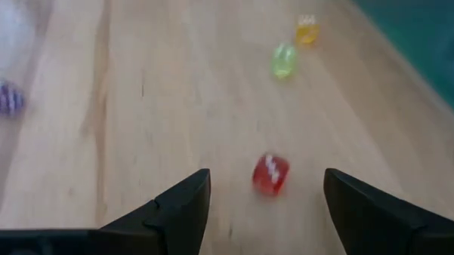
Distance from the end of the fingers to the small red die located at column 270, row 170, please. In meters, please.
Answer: 0.011 m
